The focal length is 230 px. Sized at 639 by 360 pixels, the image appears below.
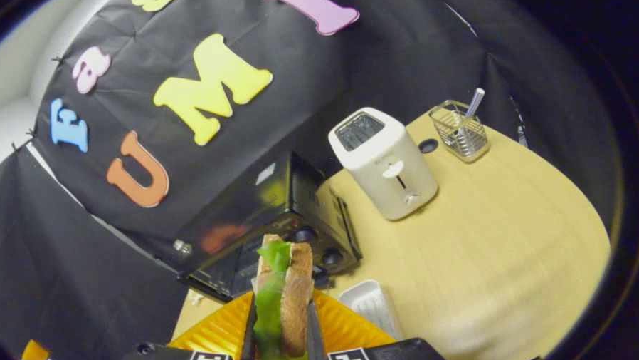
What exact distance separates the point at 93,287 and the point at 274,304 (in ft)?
3.827

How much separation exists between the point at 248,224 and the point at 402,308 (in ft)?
0.882

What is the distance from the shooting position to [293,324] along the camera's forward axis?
93 millimetres

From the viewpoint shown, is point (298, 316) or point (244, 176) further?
point (244, 176)

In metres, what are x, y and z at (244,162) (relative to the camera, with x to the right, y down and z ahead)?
(-0.236, -0.065, 0.694)

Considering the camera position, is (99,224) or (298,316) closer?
(298,316)

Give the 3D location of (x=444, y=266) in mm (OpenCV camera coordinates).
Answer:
(187, 129, 265)

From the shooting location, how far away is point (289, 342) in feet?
0.278

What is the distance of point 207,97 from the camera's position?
1.975 feet

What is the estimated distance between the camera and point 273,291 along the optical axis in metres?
0.110

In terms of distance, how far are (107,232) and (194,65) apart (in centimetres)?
84.4

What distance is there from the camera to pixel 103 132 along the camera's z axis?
580mm

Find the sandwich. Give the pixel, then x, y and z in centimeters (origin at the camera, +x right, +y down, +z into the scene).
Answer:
(282, 296), at (-1.7, 7.2, 10.8)

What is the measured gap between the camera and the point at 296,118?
2.086ft

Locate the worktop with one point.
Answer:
(496,240)

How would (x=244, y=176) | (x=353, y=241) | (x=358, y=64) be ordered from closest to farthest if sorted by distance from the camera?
(x=353, y=241) < (x=358, y=64) < (x=244, y=176)

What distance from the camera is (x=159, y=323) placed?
641 millimetres

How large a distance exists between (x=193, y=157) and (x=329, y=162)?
1.501ft

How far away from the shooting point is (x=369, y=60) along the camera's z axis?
555 millimetres
